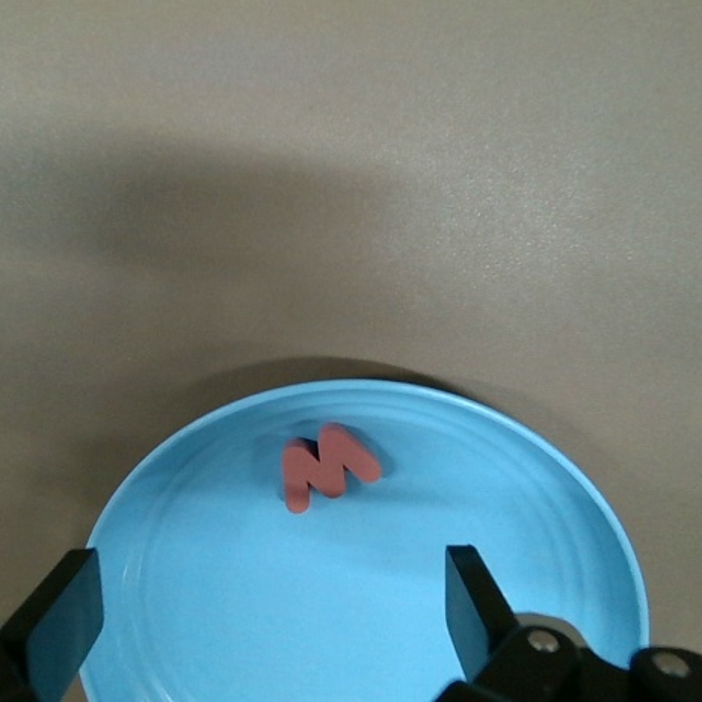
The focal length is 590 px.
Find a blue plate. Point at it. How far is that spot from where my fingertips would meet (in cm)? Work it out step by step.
Where the fingertips would meet: pixel (274, 554), depth ~ 16.4 cm
Blue plate: pixel (240, 597), depth ~ 22.3 cm
Forward = object depth - fingertip depth = 22.3 - 16.4 = 5.9 cm
Right of the fingertips ~ -1.7 cm
Down from the fingertips ~ 3.8 cm
Distance = sqrt(forward**2 + right**2 + down**2) = sqrt(5.9**2 + (-1.7)**2 + 3.8**2) = 7.2 cm
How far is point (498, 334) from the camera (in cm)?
20.0
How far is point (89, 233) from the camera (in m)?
0.199
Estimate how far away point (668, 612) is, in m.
0.222
